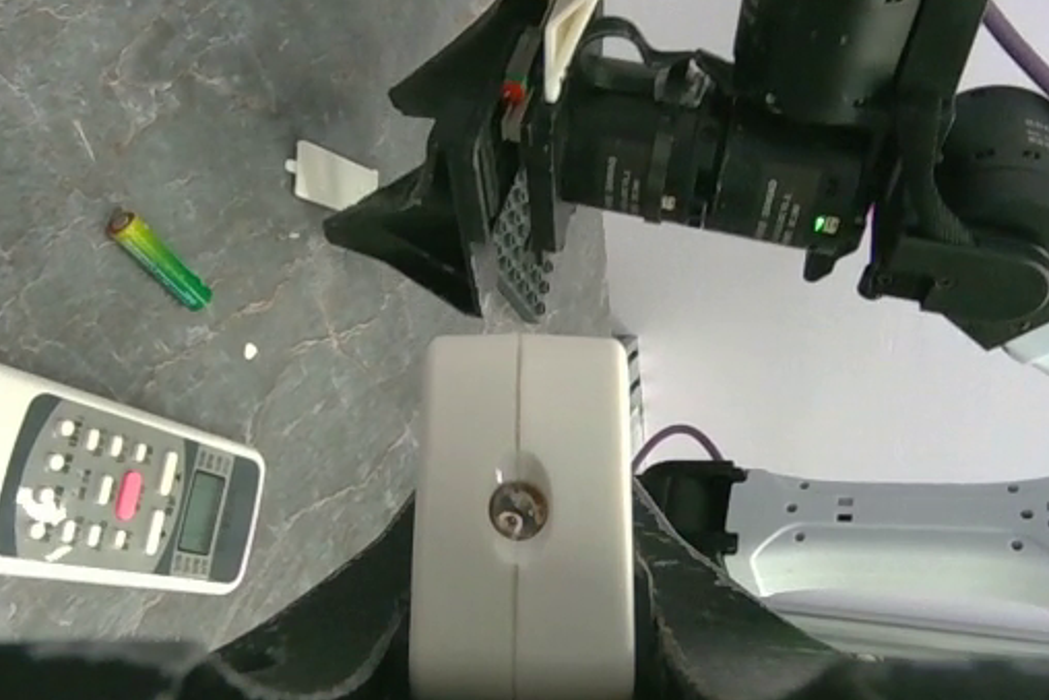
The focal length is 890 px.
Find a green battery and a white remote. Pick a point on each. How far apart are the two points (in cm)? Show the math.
Green battery: at (131, 232), depth: about 28.2 cm
White remote: at (38, 484), depth: about 24.3 cm
Gap in the image plane: about 7.5 cm
Depth gap = 28.2 - 24.3 = 3.9 cm
Total distance = sqrt(gap in the image plane^2 + depth gap^2) = sqrt(7.5^2 + 3.9^2) = 8.5 cm
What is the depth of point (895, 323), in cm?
77.5
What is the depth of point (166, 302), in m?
0.307
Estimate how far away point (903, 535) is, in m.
0.478
